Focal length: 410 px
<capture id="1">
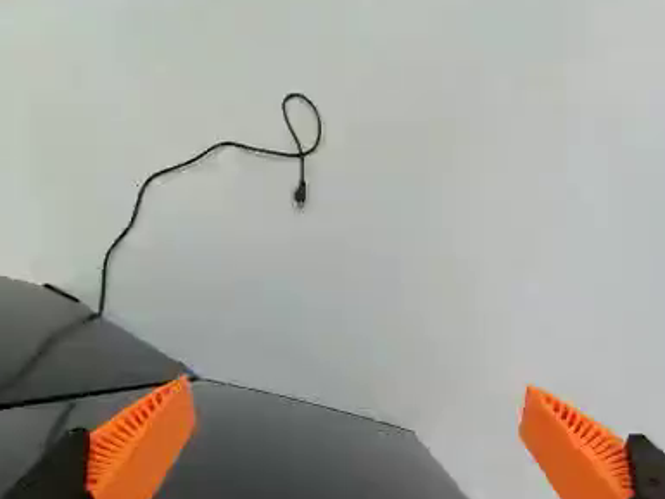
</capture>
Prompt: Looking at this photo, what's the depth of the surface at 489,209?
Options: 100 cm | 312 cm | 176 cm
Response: 100 cm

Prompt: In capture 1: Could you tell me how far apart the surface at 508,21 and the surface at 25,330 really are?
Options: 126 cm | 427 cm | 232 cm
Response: 126 cm

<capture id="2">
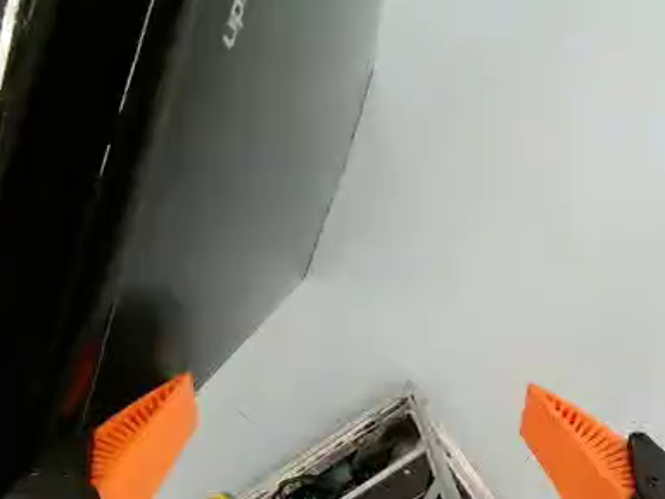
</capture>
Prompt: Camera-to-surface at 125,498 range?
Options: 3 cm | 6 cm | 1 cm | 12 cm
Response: 12 cm

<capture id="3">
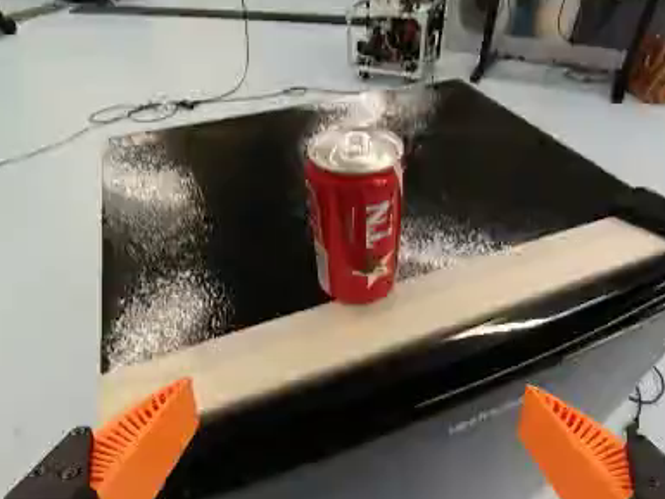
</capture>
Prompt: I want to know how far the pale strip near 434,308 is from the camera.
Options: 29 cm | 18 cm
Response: 29 cm

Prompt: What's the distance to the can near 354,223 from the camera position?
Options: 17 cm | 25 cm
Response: 25 cm

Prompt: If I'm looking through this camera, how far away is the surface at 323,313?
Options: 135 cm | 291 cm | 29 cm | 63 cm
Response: 29 cm

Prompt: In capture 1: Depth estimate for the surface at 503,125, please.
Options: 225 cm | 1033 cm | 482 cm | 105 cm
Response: 105 cm

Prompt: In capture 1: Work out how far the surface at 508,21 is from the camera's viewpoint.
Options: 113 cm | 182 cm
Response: 113 cm

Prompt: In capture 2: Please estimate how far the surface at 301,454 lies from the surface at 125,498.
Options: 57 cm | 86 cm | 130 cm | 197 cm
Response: 86 cm

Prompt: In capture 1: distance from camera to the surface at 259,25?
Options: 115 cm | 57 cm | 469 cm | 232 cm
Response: 115 cm

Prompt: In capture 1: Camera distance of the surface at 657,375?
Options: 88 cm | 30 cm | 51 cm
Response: 88 cm

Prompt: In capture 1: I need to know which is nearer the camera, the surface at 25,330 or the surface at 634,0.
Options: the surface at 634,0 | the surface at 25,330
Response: the surface at 25,330

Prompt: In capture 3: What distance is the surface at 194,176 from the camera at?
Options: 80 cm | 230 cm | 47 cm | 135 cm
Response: 47 cm

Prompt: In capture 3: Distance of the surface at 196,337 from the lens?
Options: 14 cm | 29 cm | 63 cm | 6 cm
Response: 29 cm

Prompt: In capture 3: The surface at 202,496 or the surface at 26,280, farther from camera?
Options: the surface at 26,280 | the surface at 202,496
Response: the surface at 26,280

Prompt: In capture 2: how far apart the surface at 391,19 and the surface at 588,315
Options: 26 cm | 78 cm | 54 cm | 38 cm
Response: 78 cm

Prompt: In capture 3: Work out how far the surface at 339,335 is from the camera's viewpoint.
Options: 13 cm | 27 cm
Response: 27 cm

